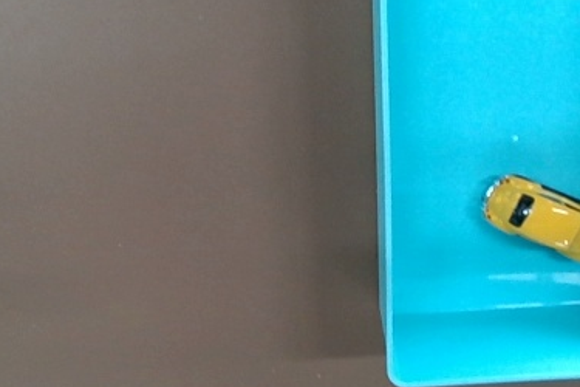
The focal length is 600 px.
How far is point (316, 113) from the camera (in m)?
0.488
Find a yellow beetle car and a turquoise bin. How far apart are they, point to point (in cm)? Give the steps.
Yellow beetle car: pixel (525, 208), depth ≈ 47.5 cm
Turquoise bin: pixel (565, 39), depth ≈ 46.6 cm
Offset in the image plane ≈ 13.5 cm
Depth offset = 47.5 - 46.6 = 0.9 cm
Total distance = √(offset in the image plane² + depth offset²) = √(13.5² + 0.9²) = 13.5 cm
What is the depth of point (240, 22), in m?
0.471
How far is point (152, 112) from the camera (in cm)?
49.3
